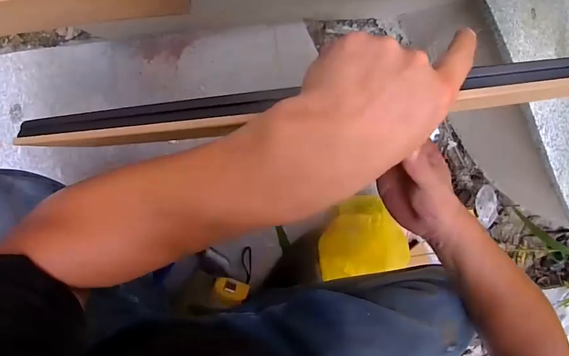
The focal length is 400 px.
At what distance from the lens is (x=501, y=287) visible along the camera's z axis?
36.4 centimetres

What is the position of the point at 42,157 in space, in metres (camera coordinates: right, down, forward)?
(-0.476, -0.028, 0.690)

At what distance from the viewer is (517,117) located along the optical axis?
1.19 metres

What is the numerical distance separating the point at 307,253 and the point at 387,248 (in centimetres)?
16.3

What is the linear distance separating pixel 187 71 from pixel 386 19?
431 mm

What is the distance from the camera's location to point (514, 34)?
468mm

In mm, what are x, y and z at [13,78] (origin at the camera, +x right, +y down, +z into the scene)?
(-520, -181, 628)

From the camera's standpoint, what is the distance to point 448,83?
0.23 m

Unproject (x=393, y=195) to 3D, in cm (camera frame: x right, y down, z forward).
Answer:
(12.2, 2.2, 43.7)

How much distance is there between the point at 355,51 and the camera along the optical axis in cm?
22.4

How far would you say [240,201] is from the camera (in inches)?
8.68

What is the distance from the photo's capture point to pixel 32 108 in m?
0.65

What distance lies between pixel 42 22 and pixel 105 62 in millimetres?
217

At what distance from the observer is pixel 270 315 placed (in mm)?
523

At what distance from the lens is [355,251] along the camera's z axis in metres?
0.74

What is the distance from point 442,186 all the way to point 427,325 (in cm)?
17.5
